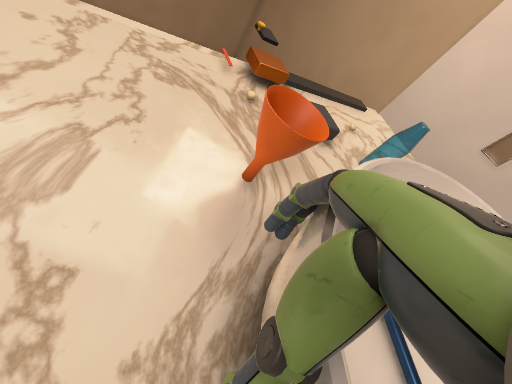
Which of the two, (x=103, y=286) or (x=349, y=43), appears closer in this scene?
(x=103, y=286)

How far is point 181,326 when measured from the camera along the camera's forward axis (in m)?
0.201

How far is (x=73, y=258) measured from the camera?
190 mm

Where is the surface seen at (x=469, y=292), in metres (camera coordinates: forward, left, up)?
(0.045, -0.042, -0.020)

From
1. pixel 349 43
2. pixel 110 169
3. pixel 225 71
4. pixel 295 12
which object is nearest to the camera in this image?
pixel 110 169

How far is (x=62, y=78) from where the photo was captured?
278mm

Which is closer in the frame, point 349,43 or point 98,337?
point 98,337

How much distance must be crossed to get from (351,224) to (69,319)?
20.6 cm

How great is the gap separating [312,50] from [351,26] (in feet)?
0.956

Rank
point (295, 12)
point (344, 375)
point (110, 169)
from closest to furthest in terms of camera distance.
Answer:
1. point (344, 375)
2. point (110, 169)
3. point (295, 12)

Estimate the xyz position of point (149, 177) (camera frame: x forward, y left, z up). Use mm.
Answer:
(264, 121, 16)

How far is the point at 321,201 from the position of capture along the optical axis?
146 mm

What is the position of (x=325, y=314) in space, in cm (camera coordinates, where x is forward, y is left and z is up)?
(7.6, -2.3, -4.0)

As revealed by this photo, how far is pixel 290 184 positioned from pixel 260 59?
11.77 inches

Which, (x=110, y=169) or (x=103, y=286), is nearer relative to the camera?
(x=103, y=286)

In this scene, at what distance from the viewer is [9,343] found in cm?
14.9

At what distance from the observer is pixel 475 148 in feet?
2.909

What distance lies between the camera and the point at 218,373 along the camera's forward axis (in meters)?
0.196

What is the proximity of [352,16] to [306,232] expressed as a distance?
1655mm

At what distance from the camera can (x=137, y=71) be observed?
0.350 m

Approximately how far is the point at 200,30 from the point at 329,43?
4.131 ft

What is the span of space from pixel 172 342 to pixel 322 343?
16.3 cm

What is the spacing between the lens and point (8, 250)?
0.568 feet
